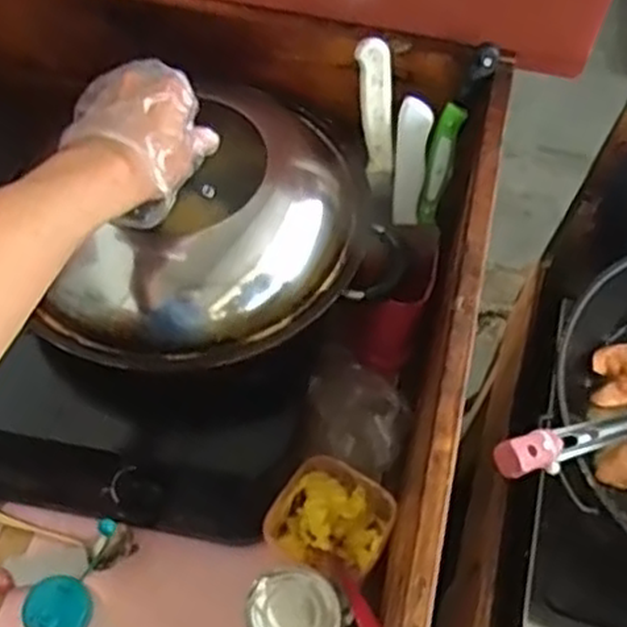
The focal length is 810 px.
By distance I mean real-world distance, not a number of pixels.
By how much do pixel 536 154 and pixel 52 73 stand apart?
1.497 m

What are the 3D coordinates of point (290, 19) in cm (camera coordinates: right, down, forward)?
(-2.2, -27.5, 75.8)

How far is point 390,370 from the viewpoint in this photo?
2.793 feet

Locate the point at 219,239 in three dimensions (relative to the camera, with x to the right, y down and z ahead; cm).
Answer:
(-7.9, -6.2, 67.8)

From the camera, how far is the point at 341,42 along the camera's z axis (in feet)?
2.522

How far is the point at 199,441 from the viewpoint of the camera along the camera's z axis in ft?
3.130

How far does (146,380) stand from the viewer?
0.899 meters

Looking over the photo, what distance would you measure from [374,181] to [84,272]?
0.268 meters

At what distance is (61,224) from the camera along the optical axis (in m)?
0.462

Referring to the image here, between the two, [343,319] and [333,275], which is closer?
[333,275]

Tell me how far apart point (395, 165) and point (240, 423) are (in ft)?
1.287

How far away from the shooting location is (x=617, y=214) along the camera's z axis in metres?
0.736

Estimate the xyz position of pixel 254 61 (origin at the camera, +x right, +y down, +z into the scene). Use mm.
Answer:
(-55, -237, 763)

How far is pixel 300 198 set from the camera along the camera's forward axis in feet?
2.350

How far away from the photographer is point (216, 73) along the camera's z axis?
0.759 metres

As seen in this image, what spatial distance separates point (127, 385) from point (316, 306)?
1.069 feet

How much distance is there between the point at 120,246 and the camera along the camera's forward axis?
2.309 ft

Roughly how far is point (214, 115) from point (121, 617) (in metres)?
0.465

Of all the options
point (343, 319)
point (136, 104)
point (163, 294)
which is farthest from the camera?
point (343, 319)

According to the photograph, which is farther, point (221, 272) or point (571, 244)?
point (571, 244)

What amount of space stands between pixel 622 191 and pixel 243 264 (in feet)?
1.119

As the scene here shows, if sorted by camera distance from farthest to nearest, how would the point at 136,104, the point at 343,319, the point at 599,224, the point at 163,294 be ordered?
the point at 343,319 → the point at 599,224 → the point at 163,294 → the point at 136,104
